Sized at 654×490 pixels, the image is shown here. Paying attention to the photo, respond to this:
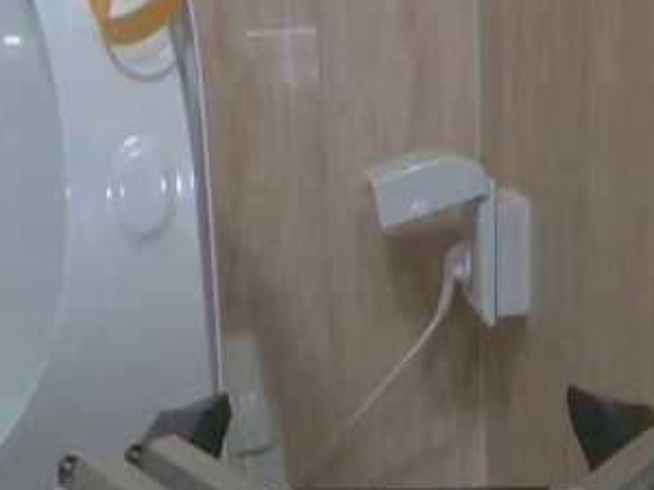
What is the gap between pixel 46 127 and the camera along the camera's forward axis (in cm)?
49.1

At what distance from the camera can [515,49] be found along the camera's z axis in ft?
2.304

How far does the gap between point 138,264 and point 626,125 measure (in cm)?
34.4

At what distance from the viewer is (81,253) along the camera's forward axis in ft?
1.385

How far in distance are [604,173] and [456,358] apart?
260 mm

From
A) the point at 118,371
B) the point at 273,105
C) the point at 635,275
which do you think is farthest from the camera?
the point at 273,105

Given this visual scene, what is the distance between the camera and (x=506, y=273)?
2.264ft

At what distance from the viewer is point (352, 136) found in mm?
731

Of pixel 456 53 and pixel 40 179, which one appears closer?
pixel 40 179

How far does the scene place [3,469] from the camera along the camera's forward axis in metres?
0.420

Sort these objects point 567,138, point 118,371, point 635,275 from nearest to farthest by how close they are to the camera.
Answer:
point 118,371 → point 635,275 → point 567,138

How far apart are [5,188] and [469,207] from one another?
16.36 inches

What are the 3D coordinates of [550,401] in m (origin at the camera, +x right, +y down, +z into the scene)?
(0.206, 0.108, 0.640)

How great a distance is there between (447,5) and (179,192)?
0.409 meters

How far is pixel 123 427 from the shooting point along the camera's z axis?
0.422 meters

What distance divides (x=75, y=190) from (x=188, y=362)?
0.337ft

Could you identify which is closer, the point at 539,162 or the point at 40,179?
the point at 40,179

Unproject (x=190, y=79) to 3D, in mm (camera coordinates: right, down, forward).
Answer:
(-85, -78, 444)

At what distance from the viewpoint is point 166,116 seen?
0.438 m

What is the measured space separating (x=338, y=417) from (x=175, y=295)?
1.148 ft

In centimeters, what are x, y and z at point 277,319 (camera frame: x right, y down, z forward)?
(-5.0, 5.7, 73.6)

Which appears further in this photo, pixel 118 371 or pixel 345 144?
pixel 345 144

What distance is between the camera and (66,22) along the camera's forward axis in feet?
1.469
